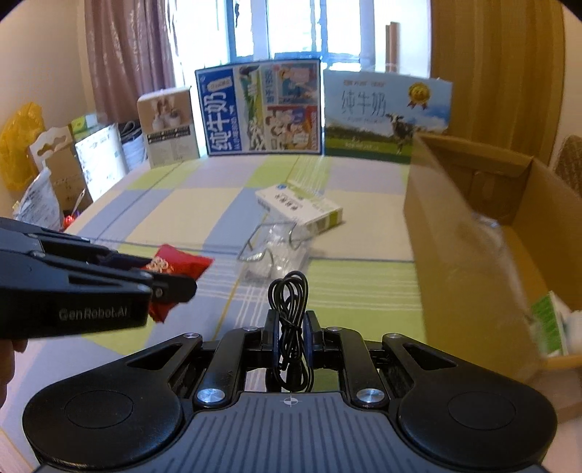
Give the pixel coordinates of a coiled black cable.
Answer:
(289,302)

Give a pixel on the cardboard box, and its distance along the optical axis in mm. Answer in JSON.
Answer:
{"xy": [473, 233], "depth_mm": 141}

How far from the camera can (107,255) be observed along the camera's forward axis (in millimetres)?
149

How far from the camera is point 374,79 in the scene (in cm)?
44.7

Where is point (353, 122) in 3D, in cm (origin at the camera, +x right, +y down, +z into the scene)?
(13.3, -27.2, 52.0)

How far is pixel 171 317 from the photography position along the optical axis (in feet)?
0.855

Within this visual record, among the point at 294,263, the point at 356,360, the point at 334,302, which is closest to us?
the point at 356,360

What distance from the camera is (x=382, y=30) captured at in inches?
31.87

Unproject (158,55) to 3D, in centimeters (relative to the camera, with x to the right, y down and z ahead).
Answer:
(-77.2, -114.3, 114.4)

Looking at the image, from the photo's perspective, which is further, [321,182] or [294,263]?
[321,182]

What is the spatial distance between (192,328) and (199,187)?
32.7 centimetres

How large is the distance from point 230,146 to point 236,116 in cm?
7.7

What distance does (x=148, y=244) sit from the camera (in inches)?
14.35

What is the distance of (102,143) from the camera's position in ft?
3.313

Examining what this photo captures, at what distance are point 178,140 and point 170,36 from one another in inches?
45.58

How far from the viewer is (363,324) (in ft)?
0.811

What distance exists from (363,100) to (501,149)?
0.301m

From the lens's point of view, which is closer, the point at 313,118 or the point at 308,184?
the point at 308,184

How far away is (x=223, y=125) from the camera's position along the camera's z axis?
1.869 ft
